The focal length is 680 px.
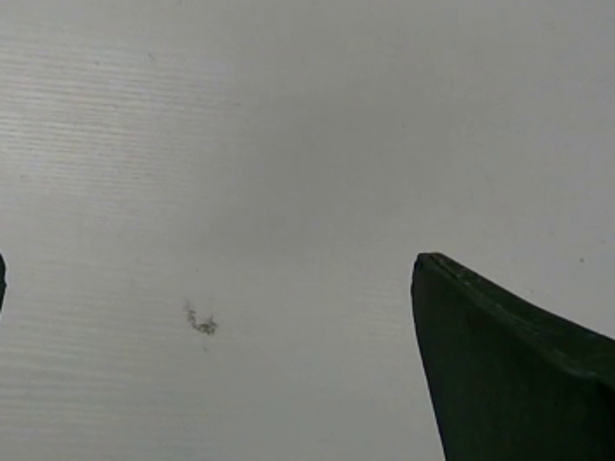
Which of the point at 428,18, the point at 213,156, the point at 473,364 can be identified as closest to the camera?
the point at 473,364

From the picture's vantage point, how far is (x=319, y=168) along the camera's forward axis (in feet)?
1.31

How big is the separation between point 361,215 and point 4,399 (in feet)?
0.72

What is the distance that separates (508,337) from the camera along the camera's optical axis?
102 mm

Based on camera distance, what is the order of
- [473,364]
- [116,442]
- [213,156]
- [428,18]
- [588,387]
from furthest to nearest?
1. [428,18]
2. [213,156]
3. [116,442]
4. [473,364]
5. [588,387]

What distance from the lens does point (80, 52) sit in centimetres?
37.4

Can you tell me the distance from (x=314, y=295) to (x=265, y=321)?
0.102 feet

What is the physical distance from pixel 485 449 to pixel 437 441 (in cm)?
29.3

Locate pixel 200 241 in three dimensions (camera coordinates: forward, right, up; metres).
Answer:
(0.375, -0.060, -0.006)

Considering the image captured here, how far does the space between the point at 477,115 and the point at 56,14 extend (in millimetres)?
261

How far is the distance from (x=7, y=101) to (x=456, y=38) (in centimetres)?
27.6

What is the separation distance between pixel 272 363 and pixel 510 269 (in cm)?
15.3

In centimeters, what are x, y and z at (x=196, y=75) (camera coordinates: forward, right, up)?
(38.9, -6.5, 9.1)

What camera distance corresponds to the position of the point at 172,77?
385mm

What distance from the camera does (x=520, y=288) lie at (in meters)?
0.42

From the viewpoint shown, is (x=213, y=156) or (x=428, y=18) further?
(x=428, y=18)

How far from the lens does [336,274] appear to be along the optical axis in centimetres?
39.1

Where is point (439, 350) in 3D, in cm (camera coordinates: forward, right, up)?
(13.6, 2.5, -2.3)

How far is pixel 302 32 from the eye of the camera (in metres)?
0.41

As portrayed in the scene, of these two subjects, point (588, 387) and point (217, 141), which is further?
point (217, 141)

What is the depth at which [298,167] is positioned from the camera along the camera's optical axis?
39.5 cm

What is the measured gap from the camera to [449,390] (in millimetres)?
130

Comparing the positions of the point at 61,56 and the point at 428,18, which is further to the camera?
the point at 428,18
